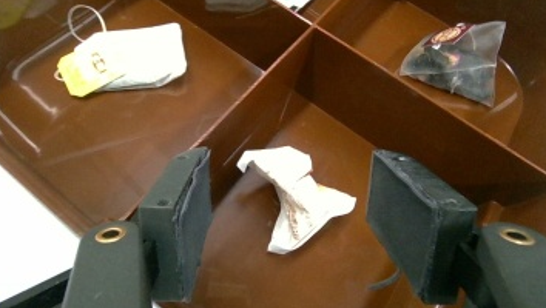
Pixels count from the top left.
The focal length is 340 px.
(1) What's the depth to the spot at pixel (x=39, y=19)?
Solution: About 169 mm
(2) Tell me which of the spot at pixel (x=381, y=291) and the spot at pixel (x=283, y=103) is more distant from the lens.
Solution: The spot at pixel (x=283, y=103)
(3) What distance is the spot at pixel (x=517, y=207) from the camera at?
Solution: About 153 mm
